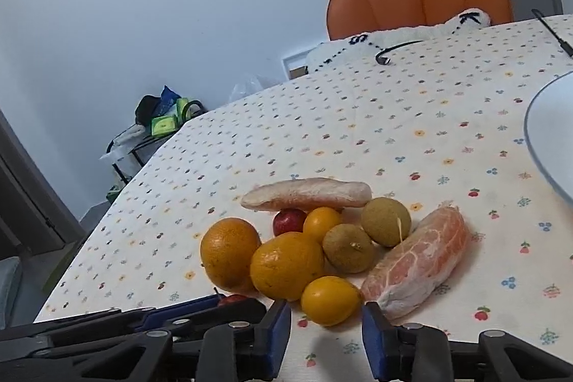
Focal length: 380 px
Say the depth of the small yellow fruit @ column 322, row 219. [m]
~0.217m
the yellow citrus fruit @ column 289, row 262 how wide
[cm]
~3.9cm
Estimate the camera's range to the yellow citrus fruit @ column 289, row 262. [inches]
~7.4in
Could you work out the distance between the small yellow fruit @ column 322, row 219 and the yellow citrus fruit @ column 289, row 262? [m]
~0.040m
